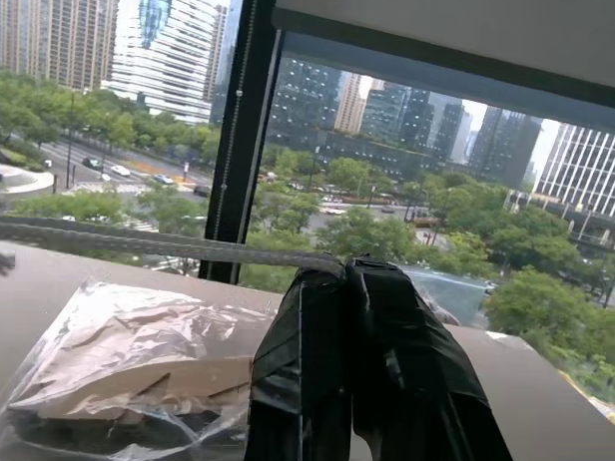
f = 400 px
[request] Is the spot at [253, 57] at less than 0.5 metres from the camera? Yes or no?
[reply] No
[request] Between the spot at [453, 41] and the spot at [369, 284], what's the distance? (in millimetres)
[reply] 603 millimetres
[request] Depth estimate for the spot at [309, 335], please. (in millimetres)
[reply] 64 millimetres
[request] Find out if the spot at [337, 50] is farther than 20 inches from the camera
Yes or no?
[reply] Yes
